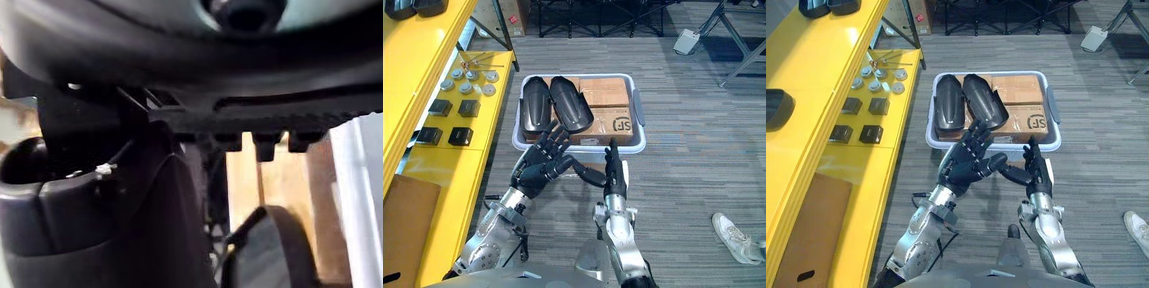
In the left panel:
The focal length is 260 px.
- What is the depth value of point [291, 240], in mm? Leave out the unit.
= 323
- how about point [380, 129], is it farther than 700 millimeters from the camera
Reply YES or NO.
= NO
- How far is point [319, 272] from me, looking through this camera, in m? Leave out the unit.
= 0.318
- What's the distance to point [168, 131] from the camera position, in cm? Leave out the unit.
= 7.2
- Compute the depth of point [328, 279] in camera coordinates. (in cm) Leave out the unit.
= 31.5
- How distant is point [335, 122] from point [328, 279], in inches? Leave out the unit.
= 13.1
